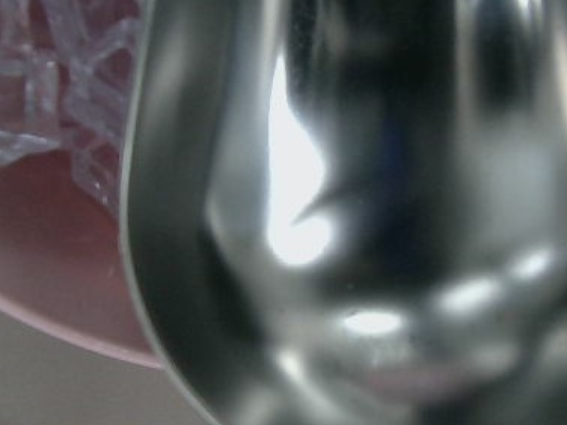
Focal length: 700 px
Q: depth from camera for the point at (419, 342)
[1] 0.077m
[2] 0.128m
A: 2
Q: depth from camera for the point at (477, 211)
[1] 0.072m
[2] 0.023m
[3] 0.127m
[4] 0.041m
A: 3
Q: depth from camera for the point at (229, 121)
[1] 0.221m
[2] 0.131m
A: 2
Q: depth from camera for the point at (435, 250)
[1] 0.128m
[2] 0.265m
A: 1
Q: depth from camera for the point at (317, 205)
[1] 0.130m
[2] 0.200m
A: 1
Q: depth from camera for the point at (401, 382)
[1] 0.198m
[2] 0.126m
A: 2
